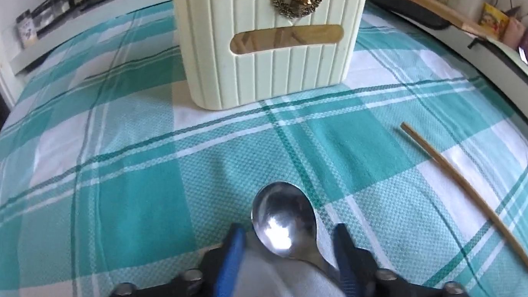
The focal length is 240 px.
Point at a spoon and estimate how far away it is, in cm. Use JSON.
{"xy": [283, 217], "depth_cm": 12.1}
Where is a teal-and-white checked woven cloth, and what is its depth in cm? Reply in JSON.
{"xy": [110, 180], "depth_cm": 13.9}
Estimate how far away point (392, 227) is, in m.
0.136
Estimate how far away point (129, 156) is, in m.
0.153
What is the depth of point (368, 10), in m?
0.440
